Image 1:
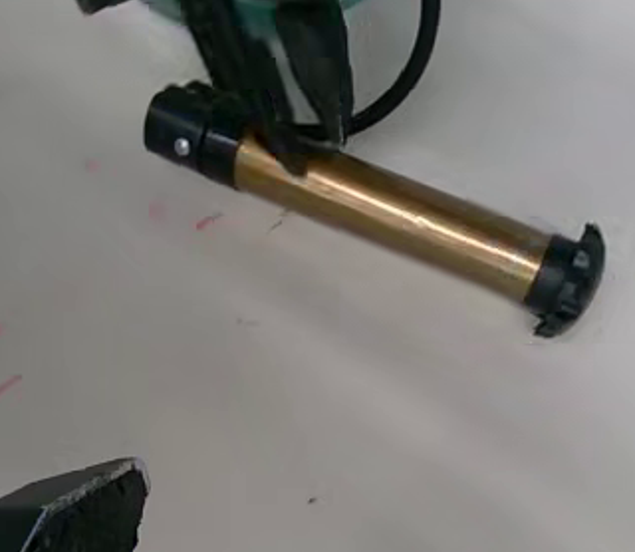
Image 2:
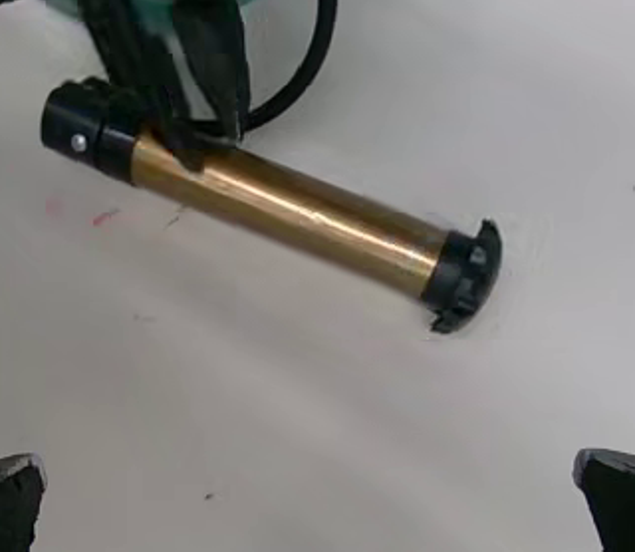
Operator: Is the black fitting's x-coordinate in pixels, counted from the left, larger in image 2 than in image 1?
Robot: No.
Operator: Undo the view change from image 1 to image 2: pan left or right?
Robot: Left.
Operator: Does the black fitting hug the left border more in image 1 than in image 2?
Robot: No.
